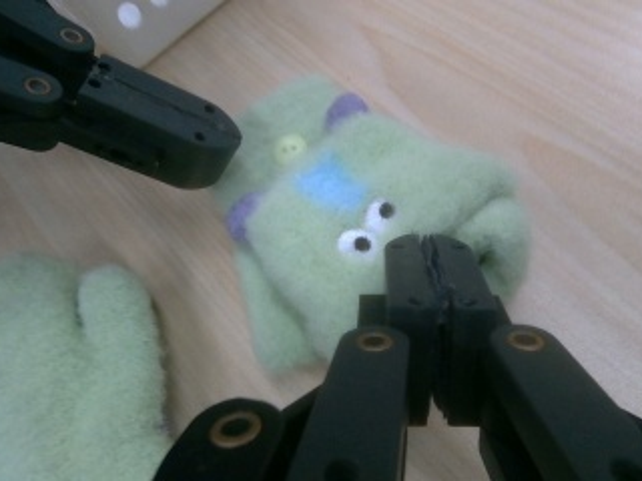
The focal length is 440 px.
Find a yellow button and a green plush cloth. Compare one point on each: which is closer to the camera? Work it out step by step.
Yellow button: at (289, 147), depth ≈ 14.5 cm
Green plush cloth: at (338, 183), depth ≈ 11.3 cm
Compare the depths: 11.3 < 14.5
Closer to the camera: green plush cloth
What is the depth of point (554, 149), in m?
0.15
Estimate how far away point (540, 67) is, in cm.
16.0
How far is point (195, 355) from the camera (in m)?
0.14
